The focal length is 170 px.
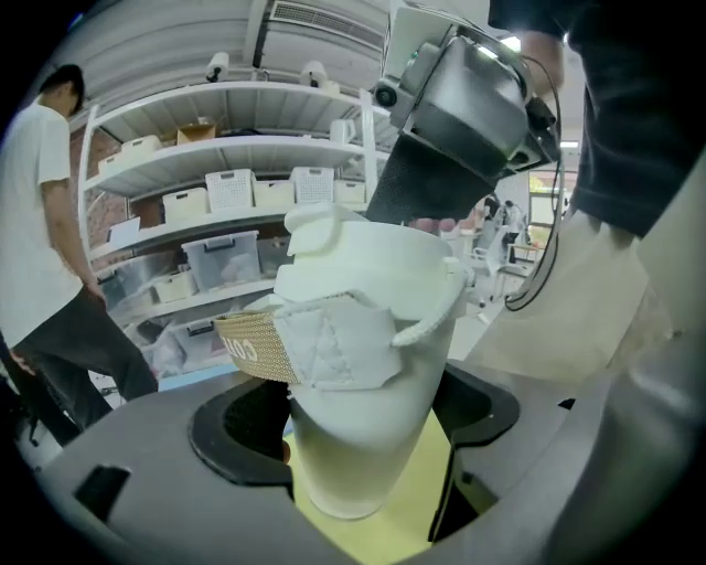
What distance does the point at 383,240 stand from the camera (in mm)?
63

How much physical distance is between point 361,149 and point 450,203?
1256mm

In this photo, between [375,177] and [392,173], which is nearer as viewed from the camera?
[392,173]

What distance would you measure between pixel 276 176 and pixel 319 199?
72.5 cm

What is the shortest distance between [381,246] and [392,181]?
0.340 ft

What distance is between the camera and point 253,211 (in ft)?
2.645

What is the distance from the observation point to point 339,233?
0.066 m

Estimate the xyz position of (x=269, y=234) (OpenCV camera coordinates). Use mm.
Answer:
(-699, -370, 1208)

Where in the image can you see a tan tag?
(253, 344)

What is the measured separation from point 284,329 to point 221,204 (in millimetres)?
1059

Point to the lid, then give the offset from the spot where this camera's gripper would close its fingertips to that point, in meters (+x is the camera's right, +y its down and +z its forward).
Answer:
(370, 259), offset (-0.003, -0.062, -0.047)

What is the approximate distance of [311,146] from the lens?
2.823 ft

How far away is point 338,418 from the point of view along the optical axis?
70 millimetres

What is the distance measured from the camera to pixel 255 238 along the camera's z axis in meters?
0.839

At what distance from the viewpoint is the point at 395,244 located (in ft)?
0.207

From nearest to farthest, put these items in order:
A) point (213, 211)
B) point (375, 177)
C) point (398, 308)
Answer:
point (398, 308) → point (213, 211) → point (375, 177)

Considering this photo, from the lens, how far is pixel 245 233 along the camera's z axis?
79.5 cm

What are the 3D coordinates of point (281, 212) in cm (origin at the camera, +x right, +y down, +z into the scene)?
(-44.9, -40.6, 89.5)

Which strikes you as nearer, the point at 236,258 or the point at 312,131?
the point at 236,258
